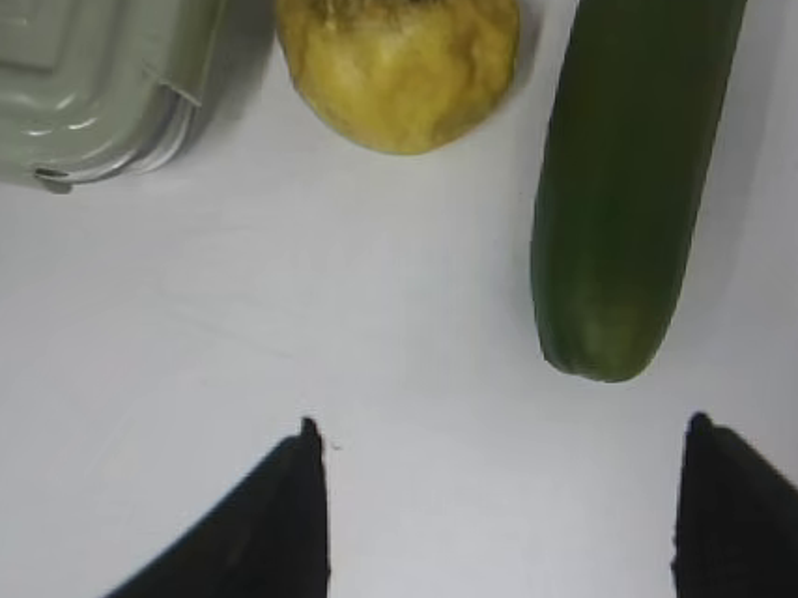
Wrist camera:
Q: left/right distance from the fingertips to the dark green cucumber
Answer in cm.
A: right by 4.3
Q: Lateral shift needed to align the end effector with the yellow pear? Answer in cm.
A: left by 2.2
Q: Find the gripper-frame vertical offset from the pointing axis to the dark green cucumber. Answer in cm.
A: up by 2.8
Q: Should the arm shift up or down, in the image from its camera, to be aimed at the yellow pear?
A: up
